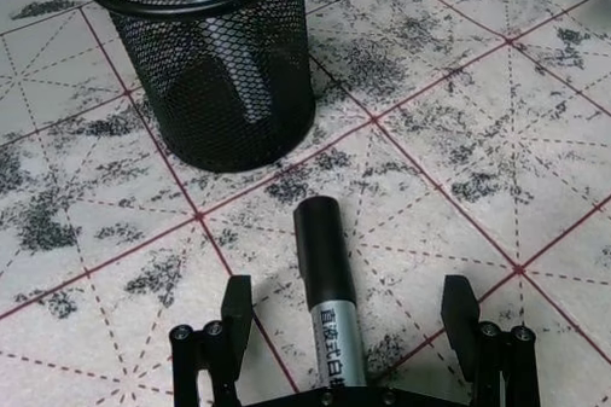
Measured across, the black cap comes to 0.019 m.
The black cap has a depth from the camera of 0.184 m.
